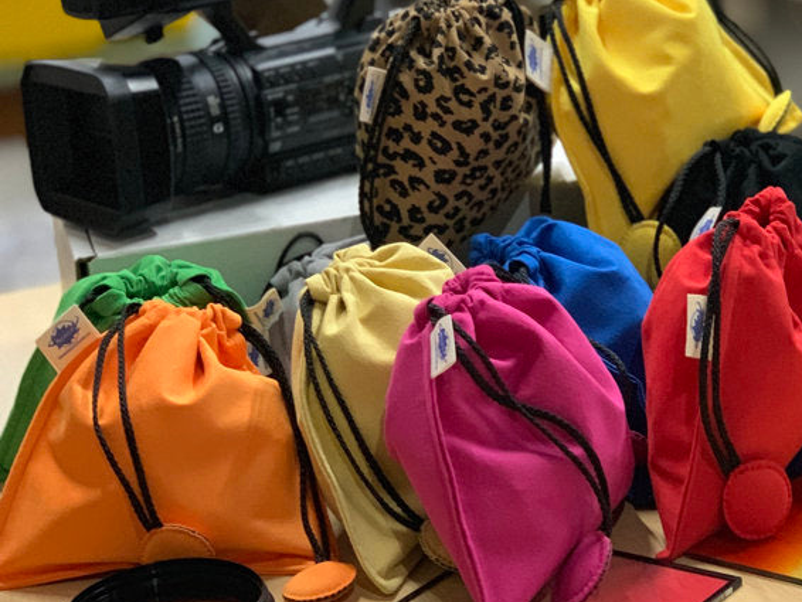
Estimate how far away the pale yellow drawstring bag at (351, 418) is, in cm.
101.6
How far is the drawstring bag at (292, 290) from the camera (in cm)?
114.2
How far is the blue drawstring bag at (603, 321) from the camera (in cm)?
108.3
